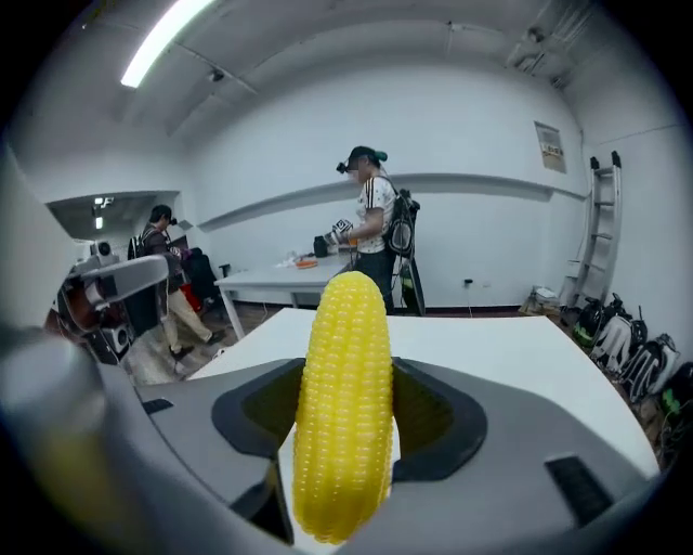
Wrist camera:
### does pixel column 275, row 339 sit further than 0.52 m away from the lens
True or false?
False.

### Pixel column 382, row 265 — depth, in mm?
It's about 1022 mm away.

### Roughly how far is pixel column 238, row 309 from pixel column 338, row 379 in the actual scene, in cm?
It's about 289.6 cm.

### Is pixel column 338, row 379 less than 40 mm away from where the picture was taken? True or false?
False.

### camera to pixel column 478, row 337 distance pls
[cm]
About 31.7 cm.

